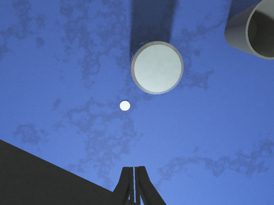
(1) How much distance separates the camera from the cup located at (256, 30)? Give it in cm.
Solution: Roughly 36.6 centimetres from the viewpoint.
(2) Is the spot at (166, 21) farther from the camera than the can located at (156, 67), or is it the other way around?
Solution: The spot at (166, 21) is further.
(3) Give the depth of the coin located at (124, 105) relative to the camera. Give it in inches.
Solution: It's roughly 15.5 inches from the lens.
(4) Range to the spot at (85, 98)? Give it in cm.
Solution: It's 38.8 centimetres away.
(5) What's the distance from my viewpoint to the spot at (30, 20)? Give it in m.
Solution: Estimated at 0.348 metres.
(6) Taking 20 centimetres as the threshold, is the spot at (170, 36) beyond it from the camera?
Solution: Yes
